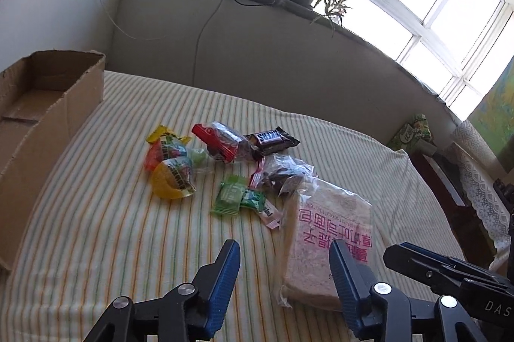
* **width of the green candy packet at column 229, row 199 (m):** 0.023
